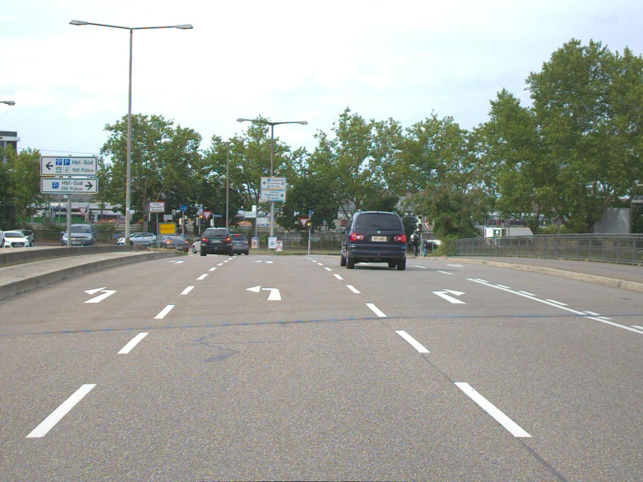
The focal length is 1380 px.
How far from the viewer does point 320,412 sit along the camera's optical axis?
1086cm

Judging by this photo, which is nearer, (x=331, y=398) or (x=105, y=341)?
(x=331, y=398)

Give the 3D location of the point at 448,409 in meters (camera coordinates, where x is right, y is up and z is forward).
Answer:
(1.01, -1.33, 10.98)

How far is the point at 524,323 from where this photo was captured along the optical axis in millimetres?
20059

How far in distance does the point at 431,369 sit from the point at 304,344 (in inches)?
109

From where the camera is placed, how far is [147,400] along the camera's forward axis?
11396 millimetres

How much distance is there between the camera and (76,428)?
9906mm

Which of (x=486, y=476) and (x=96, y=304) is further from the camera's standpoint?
(x=96, y=304)

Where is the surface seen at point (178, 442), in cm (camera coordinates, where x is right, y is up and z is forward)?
(-98, -136, 938)

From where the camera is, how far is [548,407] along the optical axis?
36.7 ft

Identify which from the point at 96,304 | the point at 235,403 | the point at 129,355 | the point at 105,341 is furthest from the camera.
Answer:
the point at 96,304

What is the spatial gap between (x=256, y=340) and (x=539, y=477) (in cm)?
875

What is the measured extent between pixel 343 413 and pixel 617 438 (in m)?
2.12

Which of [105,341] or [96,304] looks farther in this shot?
[96,304]

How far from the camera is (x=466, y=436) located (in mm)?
9666

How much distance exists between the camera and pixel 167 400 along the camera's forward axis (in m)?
11.5

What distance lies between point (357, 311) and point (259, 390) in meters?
9.42

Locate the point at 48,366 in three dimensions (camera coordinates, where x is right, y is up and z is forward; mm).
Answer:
(-2789, -1277, 14013)

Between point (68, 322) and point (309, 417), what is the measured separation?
9.50 meters

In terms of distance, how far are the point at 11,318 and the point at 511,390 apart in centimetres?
1011

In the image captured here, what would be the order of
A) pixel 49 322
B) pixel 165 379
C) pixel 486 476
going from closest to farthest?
pixel 486 476 < pixel 165 379 < pixel 49 322

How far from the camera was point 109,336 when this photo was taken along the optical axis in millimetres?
17401

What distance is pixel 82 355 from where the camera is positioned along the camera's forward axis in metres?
15.0
